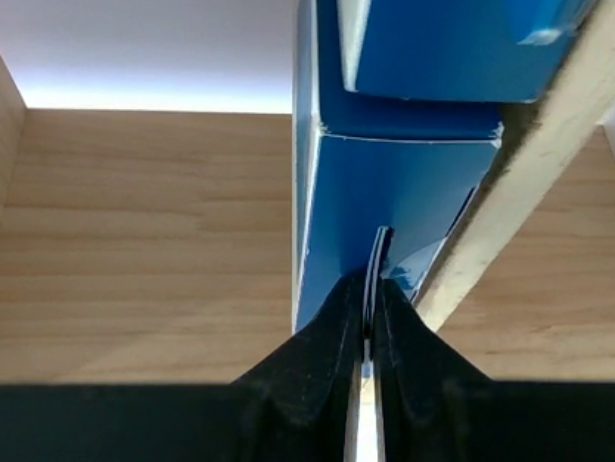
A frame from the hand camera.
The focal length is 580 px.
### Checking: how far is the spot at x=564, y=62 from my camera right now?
~9.1 centimeters.

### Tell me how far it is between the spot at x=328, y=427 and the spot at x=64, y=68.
~38.1 centimeters.

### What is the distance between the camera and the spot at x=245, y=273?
~34.9 centimeters.

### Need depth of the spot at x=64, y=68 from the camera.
~39.2 centimeters.

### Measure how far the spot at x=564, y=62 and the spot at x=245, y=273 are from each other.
~27.5 centimeters.

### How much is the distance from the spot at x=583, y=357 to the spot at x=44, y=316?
~30.9 centimeters.

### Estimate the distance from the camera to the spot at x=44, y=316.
~33.0 centimeters.

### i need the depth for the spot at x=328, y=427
~7.2 centimeters.

